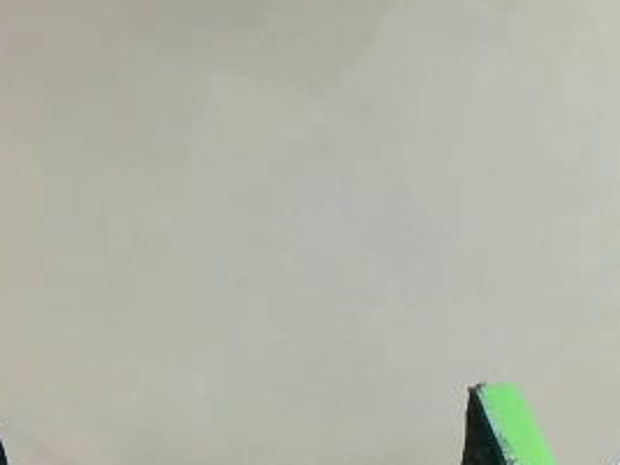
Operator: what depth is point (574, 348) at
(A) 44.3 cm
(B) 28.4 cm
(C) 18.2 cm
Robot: A
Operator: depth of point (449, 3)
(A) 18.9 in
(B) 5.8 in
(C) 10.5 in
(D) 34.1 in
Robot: A
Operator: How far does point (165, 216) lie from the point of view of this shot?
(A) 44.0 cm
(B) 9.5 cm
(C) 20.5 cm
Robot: A
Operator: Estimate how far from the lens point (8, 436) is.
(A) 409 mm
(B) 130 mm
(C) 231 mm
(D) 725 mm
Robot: A
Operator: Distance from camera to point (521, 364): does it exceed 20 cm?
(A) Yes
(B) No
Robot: A
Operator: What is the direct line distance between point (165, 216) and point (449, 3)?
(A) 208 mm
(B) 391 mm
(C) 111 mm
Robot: A
